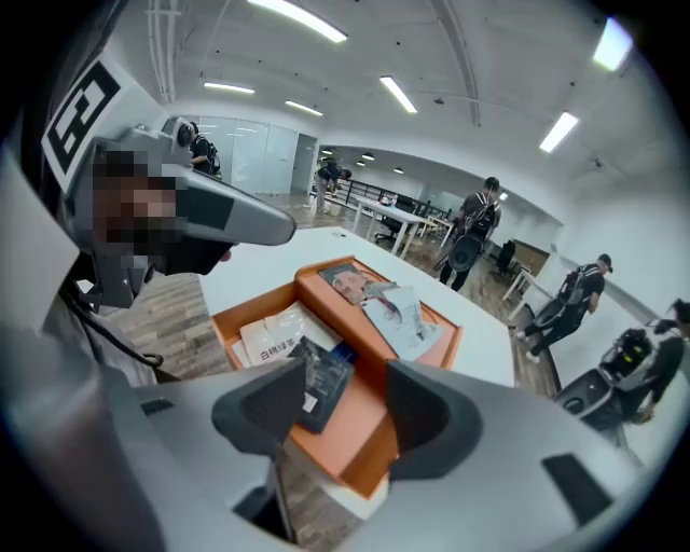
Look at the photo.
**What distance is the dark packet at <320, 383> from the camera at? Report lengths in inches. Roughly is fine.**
Around 6 in.

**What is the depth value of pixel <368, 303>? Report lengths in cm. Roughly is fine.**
Around 22 cm.

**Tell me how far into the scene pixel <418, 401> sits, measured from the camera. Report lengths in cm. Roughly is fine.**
Around 7 cm.

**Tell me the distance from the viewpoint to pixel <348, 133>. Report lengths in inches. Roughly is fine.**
Around 164 in.

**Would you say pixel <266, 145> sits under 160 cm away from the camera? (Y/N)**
N.

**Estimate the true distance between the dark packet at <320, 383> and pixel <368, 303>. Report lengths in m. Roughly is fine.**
Around 0.12 m.

